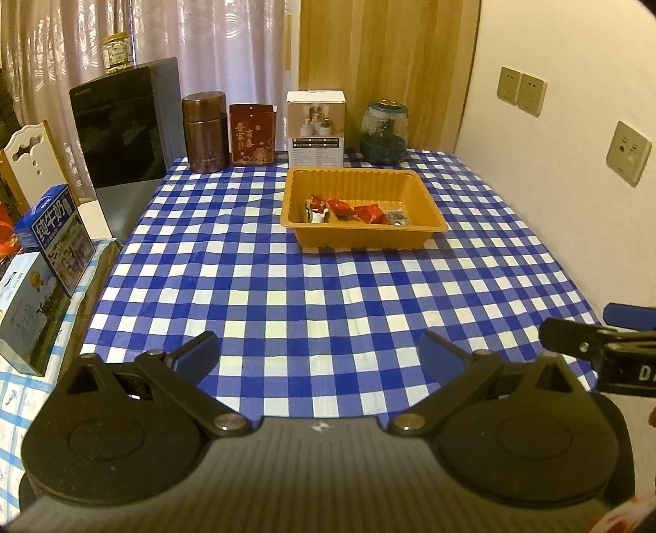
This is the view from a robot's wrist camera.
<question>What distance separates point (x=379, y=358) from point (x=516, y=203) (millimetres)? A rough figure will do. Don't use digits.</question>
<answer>Five hundred sixty-three millimetres</answer>
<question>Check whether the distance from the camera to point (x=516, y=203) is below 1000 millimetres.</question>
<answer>Yes</answer>
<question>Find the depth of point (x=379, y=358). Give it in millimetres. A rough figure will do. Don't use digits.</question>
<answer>Three hundred sixty-one millimetres</answer>
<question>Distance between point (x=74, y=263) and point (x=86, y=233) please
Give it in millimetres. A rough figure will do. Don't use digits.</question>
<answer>One hundred twenty-six millimetres</answer>
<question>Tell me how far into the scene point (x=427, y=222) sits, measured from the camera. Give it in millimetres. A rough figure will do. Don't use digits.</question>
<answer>Five hundred twenty-one millimetres</answer>
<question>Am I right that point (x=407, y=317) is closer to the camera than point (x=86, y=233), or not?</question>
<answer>Yes</answer>
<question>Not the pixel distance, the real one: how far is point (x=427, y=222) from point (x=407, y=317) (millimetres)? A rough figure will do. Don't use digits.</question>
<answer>One hundred ninety-eight millimetres</answer>
